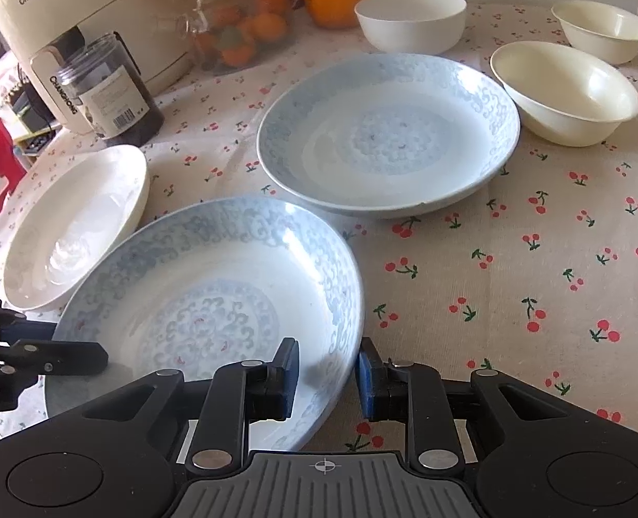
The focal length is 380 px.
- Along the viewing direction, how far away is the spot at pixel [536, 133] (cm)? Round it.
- 23 cm
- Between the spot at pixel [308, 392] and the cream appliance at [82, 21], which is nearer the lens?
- the spot at pixel [308, 392]
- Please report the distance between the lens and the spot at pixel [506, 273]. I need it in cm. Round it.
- 19 cm
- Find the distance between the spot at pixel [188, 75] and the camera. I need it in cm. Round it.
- 44 cm
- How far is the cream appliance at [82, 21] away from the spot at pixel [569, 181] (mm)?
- 492 mm
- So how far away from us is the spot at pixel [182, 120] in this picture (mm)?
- 366 mm
